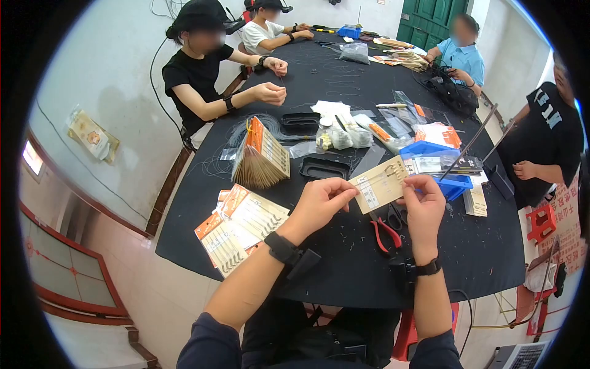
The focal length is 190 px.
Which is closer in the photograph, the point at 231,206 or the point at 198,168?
the point at 231,206

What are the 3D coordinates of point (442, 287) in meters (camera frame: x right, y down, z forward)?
(0.245, 0.163, 0.244)

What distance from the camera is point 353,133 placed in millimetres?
456

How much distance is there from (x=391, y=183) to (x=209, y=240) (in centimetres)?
37.3

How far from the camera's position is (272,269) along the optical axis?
0.942 ft

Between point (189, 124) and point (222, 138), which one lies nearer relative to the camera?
point (222, 138)

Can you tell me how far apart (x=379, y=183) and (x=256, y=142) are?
233 millimetres

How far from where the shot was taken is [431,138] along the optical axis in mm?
484

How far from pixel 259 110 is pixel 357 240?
474 millimetres

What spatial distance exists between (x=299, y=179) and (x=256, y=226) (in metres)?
0.141

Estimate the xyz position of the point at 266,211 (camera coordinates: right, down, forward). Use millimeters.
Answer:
(-81, 29, 383)

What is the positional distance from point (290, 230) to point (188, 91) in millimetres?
589

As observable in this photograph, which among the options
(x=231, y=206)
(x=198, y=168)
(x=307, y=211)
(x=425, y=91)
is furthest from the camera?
(x=425, y=91)

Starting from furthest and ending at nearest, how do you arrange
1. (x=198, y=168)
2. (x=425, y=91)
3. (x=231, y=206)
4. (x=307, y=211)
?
(x=425, y=91) > (x=198, y=168) > (x=231, y=206) > (x=307, y=211)

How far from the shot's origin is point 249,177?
382 millimetres

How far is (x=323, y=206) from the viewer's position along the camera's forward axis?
12.00 inches

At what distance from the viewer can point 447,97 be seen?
573 mm

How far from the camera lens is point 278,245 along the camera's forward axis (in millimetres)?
287

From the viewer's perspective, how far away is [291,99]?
573mm

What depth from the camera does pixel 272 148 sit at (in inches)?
14.47

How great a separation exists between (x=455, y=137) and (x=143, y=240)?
1.802 m

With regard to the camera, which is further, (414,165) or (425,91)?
(425,91)

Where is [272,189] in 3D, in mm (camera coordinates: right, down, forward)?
(-75, -15, 419)
